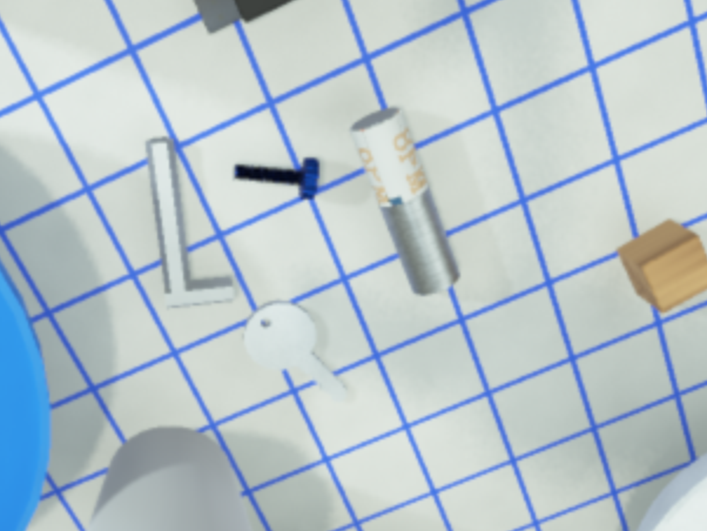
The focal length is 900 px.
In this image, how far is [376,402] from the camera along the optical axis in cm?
35.9

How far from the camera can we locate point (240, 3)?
29.2 centimetres

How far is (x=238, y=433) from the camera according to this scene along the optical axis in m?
0.35

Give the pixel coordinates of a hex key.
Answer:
(174, 233)

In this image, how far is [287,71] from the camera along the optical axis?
31.0cm

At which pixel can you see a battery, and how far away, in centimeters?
[405, 200], 31.4 centimeters

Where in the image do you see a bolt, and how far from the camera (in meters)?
(285,177), 0.312 meters
